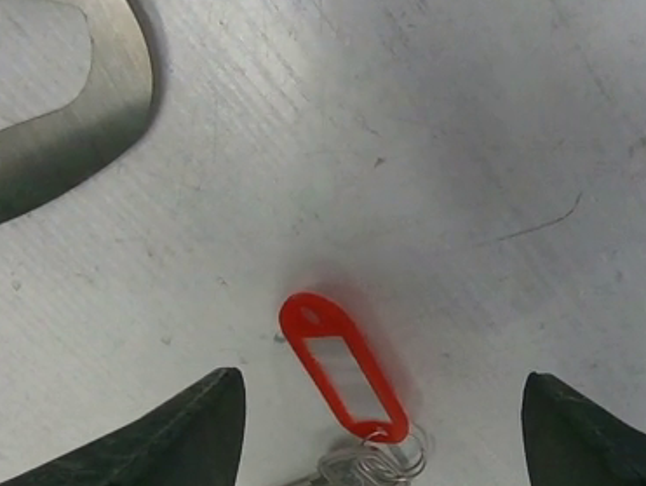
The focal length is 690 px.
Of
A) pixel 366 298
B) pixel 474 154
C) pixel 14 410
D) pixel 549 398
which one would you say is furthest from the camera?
pixel 14 410

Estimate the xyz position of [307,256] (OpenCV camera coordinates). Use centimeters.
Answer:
(-0.3, 0.3, 15.9)

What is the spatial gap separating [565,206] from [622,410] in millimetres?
58

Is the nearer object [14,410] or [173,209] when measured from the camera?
[173,209]

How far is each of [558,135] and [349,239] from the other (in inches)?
1.97

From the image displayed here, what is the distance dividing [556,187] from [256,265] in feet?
0.229

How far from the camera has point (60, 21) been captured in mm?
146

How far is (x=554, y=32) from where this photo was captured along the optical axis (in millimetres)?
127

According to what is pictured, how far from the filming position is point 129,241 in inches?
6.55

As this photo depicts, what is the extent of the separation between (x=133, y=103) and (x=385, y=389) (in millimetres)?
85

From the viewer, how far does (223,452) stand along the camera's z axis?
5.19 inches

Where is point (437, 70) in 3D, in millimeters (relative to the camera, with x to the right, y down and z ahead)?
(23, -33, 135)

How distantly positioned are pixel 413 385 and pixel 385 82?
75 millimetres

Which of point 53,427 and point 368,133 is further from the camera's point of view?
point 53,427

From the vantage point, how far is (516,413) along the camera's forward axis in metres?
0.167

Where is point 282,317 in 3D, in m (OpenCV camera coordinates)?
(-0.009, 0.018, 0.164)

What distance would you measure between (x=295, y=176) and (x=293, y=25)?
3.1 centimetres

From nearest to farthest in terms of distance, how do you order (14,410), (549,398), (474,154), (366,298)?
(549,398) < (474,154) < (366,298) < (14,410)

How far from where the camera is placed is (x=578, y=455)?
0.328 ft

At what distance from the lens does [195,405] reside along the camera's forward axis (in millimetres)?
118

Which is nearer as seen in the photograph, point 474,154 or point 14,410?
point 474,154

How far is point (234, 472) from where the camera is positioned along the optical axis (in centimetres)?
14.1

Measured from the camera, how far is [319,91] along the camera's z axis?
14.2 cm
